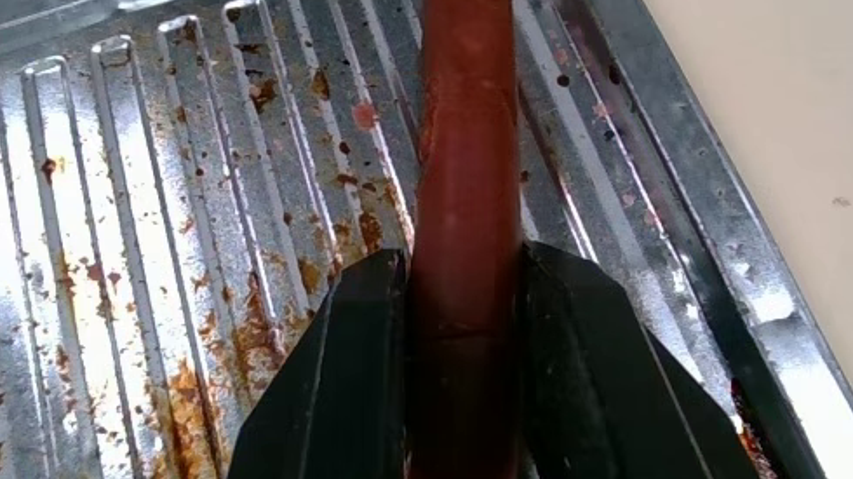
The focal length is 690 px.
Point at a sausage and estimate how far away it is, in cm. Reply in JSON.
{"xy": [463, 359], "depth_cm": 8.5}
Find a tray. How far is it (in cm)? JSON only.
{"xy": [150, 110], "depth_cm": 12.8}
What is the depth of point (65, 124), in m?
0.129
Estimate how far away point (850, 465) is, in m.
0.090
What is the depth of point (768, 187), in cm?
11.1
